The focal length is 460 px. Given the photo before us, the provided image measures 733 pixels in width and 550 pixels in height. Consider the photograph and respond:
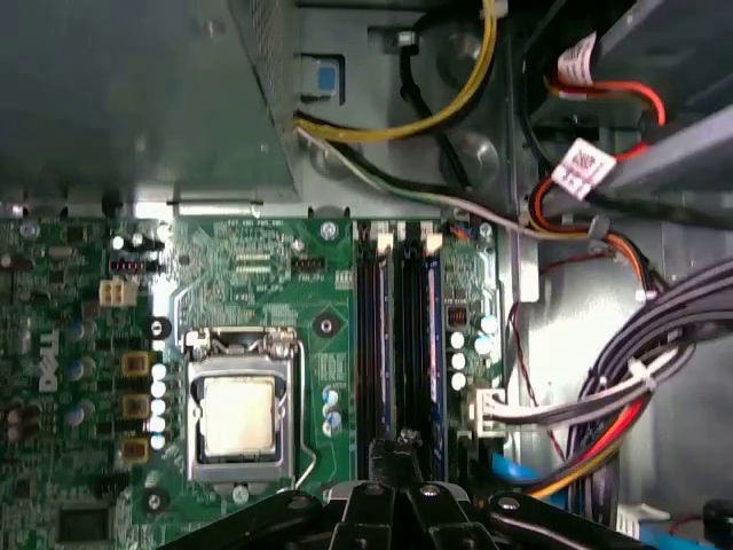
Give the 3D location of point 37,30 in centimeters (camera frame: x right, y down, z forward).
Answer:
(-5.9, -4.5, 8.1)

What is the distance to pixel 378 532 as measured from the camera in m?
0.081

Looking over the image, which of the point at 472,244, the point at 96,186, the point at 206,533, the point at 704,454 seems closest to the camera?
the point at 206,533

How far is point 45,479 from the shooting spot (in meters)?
0.193

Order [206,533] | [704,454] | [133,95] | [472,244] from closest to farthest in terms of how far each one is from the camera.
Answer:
[206,533], [133,95], [472,244], [704,454]

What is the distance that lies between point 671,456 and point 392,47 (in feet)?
0.835

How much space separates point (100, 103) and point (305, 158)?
0.117 m

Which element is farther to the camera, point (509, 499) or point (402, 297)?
point (402, 297)

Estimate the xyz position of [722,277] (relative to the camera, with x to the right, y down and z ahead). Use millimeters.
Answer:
(119, -1, 150)

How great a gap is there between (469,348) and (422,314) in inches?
1.08

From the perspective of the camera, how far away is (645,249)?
0.621 feet

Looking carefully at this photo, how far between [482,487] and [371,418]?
0.174 ft

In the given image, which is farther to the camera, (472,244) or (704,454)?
(704,454)

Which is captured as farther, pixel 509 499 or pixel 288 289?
pixel 288 289

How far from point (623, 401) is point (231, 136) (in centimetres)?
15.5

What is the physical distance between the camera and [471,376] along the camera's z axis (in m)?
0.201

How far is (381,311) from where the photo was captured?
0.203m

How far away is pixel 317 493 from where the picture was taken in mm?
199

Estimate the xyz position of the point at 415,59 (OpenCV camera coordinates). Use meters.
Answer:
(0.025, -0.112, 0.227)

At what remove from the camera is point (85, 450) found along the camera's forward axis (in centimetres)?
19.5

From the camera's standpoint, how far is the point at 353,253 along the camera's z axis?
0.679ft

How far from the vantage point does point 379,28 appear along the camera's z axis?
0.743ft

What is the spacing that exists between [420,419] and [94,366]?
0.476 ft
